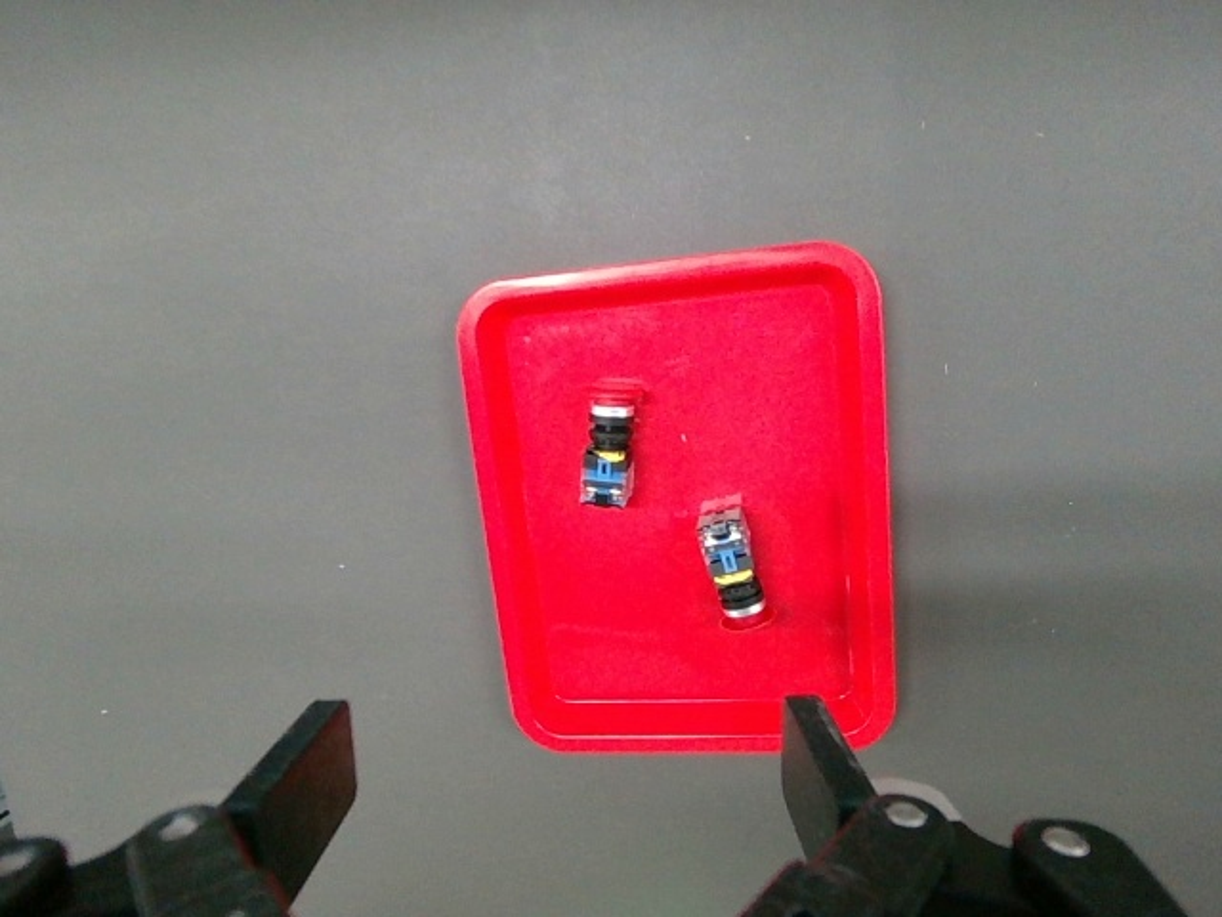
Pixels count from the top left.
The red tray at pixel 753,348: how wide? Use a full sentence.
Edge to edge, the red tray at pixel 753,348 spans 264 mm.
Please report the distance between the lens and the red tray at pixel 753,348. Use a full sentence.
Seen from the camera, the red tray at pixel 753,348 lies at a depth of 477 mm.
